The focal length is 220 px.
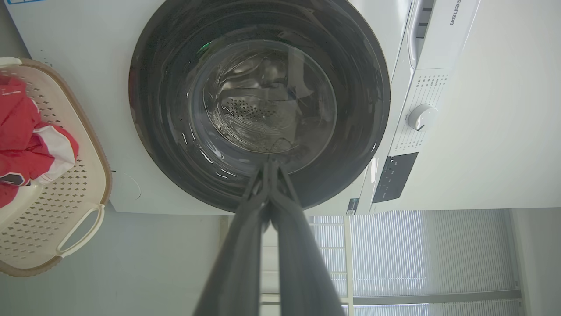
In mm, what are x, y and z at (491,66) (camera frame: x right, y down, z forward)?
(434, -172, 416)

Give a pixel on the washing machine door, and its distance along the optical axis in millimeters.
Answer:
(166,144), 454 millimeters

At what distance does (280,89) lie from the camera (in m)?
0.450

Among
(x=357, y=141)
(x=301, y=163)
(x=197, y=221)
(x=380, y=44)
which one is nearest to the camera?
(x=380, y=44)

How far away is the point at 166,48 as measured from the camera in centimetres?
36.1

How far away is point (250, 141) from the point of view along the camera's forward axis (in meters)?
0.534

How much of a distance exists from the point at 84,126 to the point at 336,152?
1.682 feet

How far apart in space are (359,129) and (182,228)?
1.055m

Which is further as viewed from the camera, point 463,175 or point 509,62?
point 463,175

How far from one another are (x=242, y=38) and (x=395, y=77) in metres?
0.297

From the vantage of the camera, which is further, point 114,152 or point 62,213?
point 114,152

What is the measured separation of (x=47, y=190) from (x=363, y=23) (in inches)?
27.61

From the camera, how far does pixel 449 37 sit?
37.7cm

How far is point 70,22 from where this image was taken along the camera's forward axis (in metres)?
0.365

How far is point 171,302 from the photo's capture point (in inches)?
38.99

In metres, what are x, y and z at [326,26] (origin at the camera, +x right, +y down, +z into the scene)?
(0.077, -0.198, 0.341)

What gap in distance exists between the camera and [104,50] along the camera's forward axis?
390mm

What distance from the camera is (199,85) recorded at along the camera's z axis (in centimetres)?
44.7
